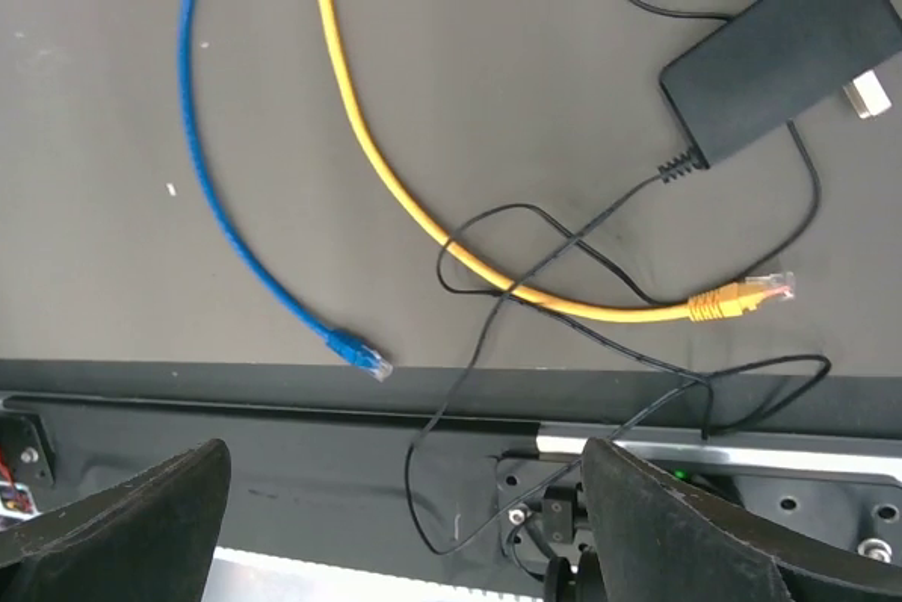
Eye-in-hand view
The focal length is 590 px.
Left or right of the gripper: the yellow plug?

Right.

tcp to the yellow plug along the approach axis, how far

About 0.110 m.

